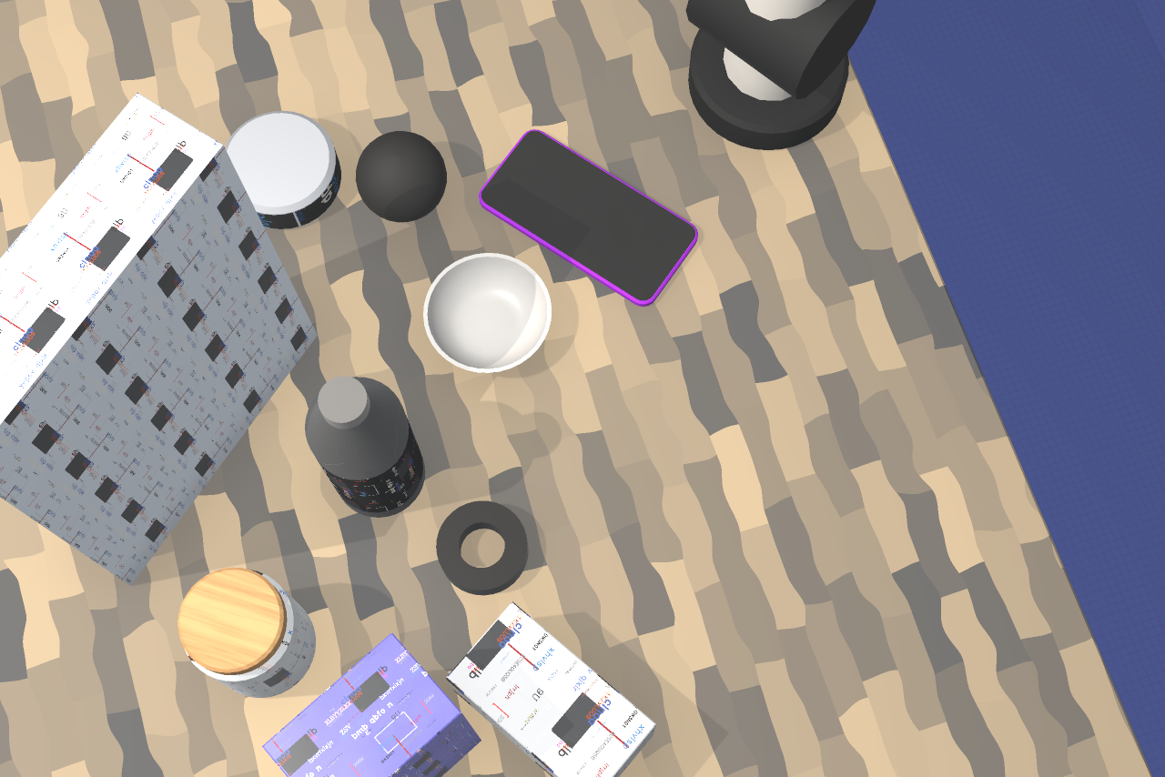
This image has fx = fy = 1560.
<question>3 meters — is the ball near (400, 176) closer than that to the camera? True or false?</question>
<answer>True</answer>
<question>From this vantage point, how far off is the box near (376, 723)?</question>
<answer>0.900 meters</answer>
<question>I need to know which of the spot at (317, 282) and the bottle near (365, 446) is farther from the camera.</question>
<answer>The spot at (317, 282)</answer>
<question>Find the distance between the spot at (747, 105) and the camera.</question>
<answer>1.163 meters</answer>
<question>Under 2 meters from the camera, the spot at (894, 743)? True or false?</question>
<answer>True</answer>
